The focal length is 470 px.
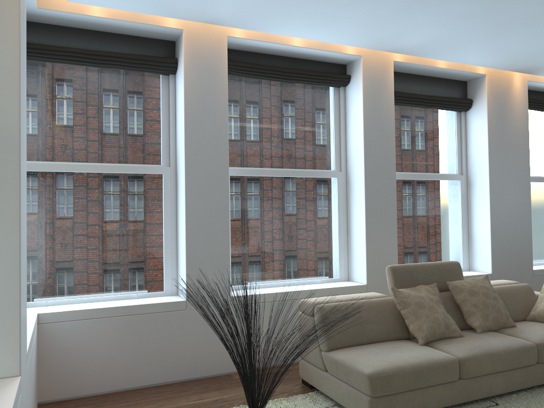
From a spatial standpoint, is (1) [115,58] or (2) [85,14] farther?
(1) [115,58]

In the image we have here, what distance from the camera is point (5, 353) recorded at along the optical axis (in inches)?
82.9

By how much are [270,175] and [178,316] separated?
1643 mm

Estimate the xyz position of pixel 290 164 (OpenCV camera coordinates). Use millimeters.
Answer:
(189, -408, 4858)

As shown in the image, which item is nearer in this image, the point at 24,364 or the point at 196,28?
the point at 24,364

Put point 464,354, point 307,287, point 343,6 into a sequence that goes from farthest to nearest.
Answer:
point 307,287, point 343,6, point 464,354

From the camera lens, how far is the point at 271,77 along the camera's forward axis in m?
4.68

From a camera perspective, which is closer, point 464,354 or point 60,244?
point 464,354

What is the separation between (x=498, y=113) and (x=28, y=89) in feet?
16.4

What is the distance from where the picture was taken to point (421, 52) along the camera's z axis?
15.5 feet

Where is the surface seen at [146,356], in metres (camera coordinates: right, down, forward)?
(-1.02, 1.25, 3.86)

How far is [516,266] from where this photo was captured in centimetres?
562

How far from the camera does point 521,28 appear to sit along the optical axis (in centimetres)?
416

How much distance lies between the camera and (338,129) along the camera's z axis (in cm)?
510

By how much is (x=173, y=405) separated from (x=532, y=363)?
272 cm

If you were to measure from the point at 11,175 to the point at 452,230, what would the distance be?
4.91 meters

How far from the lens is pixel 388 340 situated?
12.1ft

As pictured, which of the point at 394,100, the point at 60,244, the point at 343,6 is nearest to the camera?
the point at 343,6

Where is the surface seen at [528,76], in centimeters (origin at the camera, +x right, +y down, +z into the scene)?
(316, -157, 581)

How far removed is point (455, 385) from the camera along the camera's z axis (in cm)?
327

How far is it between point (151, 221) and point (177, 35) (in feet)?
5.48

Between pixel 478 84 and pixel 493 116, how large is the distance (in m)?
0.43

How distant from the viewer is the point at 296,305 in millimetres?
4420
